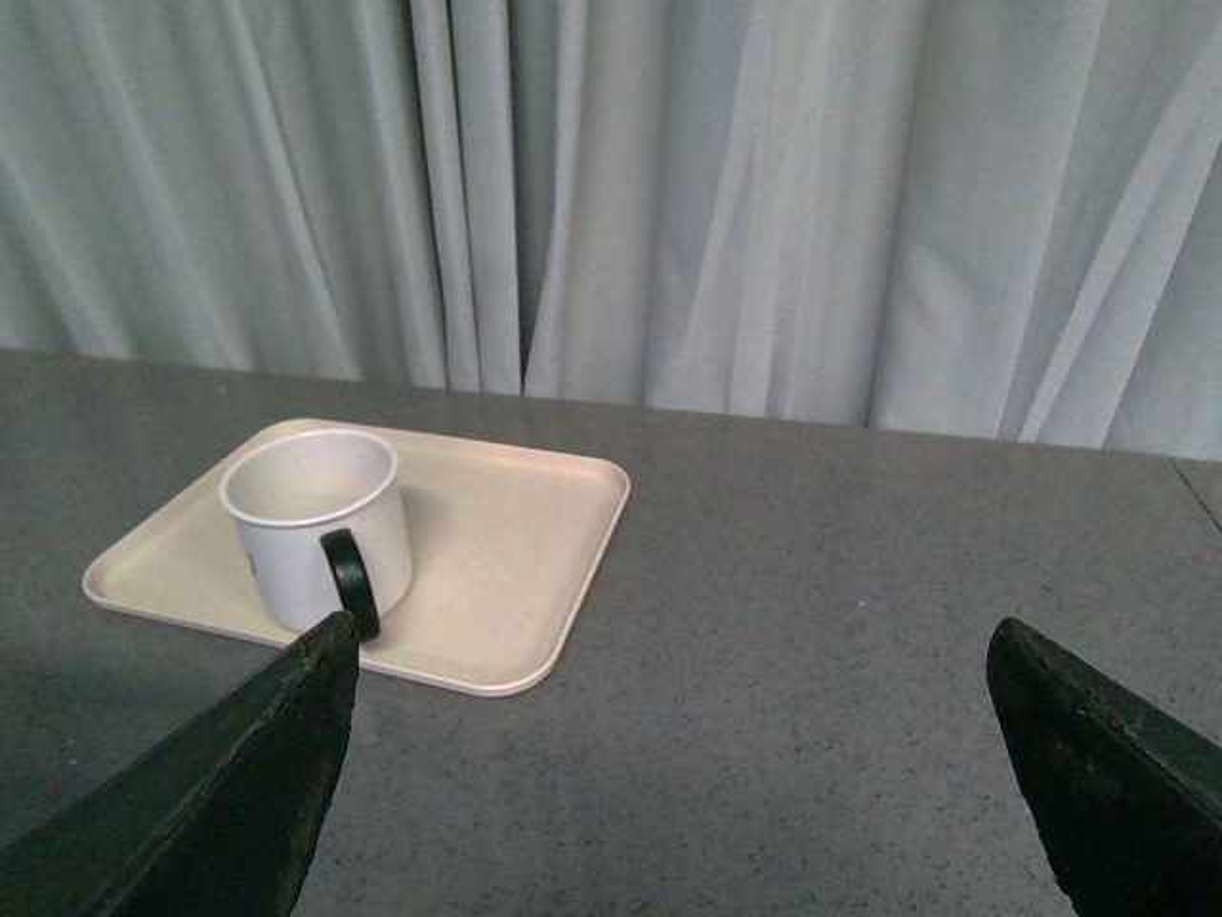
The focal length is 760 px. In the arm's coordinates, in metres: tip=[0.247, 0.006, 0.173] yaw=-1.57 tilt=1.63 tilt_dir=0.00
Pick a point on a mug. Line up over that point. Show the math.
Mug: at (316, 524)
Going straight down, the gripper lands: below the image
Gap right in the image ≈ -0.161 m
Gap up in the image ≈ 0.252 m
Image right, in the arm's axes = (cos(yaw), sin(yaw)) = (cos(-1.57), sin(-1.57)) = (0.001, -1.000)
Image up, in the arm's axes = (-sin(yaw), cos(yaw)) = (1.000, 0.001)
Move = gap right * image right + gap up * image up = -0.161 * (0.001, -1.000) + 0.252 * (1.000, 0.001) = (0.252, 0.161) m
Target = tip + move = (0.247, 0.006) + (0.252, 0.161) = (0.499, 0.167) m
Distance to move = sqrt(0.252^2 + 0.161^2) = 0.299 m
Lined up to begin with (within 0.02 m)? 0.299 >= 0.02, so no
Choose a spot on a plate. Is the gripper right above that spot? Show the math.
Plate: at (516, 553)
Going straight down, the gripper lands: below the image
Gap right in the image ≈ -0.074 m
Gap up in the image ≈ 0.339 m
Image right, in the arm's axes = (cos(yaw), sin(yaw)) = (cos(-1.57), sin(-1.57)) = (0.001, -1.000)
Image up, in the arm's axes = (-sin(yaw), cos(yaw)) = (1.000, 0.001)
Move = gap right * image right + gap up * image up = -0.074 * (0.001, -1.000) + 0.339 * (1.000, 0.001) = (0.339, 0.074) m
Target = tip + move = (0.247, 0.006) + (0.339, 0.074) = (0.586, 0.080) m
Distance to move = sqrt(0.339^2 + 0.074^2) = 0.347 m
Lined up (within 0.02 m)? 0.347 >= 0.02, so no
